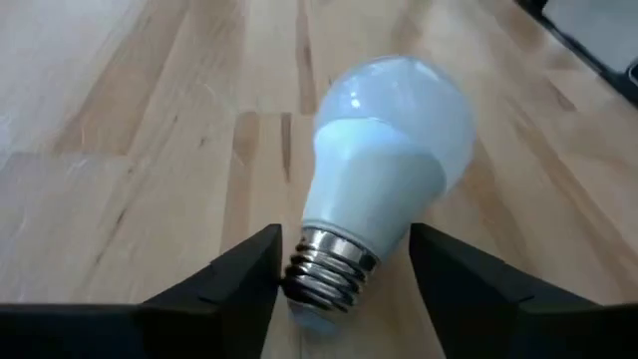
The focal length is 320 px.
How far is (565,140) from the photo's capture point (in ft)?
0.62

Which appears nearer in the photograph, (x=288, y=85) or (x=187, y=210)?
(x=187, y=210)

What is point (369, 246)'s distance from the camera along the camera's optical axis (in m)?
0.09

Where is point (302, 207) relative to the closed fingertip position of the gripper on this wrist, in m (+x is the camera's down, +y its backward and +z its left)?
(-0.008, -0.025, 0.018)

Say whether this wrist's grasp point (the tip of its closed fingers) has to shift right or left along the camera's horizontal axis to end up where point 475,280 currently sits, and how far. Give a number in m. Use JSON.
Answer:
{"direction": "right", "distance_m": 0.023}

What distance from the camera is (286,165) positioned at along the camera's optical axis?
0.15m

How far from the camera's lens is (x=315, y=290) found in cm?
8.4

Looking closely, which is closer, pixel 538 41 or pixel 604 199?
pixel 604 199

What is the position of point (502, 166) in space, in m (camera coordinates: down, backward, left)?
(-0.008, -0.167, -0.095)

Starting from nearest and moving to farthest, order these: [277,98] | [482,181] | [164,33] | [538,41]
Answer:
[482,181], [277,98], [164,33], [538,41]

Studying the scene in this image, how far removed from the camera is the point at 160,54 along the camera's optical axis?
0.19m

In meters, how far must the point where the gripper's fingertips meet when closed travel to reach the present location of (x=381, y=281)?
0.02

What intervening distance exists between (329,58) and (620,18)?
230mm

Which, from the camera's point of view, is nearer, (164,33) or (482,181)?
(482,181)

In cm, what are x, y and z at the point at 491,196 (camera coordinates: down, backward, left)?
(0.7, -15.3, -8.1)

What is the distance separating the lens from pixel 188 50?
0.649 ft

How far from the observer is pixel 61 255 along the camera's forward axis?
0.11m

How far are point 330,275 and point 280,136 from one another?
9.2 cm

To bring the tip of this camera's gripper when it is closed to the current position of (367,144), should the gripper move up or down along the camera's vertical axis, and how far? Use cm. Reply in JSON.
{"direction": "up", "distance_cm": 3.0}

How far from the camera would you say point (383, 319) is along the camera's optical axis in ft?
0.36

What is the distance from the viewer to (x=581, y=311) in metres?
0.04

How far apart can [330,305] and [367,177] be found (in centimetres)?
3.6

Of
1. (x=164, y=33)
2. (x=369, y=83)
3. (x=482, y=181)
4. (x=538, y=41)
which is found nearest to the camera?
(x=369, y=83)

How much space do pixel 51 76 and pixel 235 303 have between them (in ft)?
0.59

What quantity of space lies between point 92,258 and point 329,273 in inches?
3.33

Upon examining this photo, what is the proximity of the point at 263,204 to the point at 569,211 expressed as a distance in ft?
0.47

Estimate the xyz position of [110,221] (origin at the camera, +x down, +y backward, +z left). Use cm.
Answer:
(1.5, -11.9, 7.9)
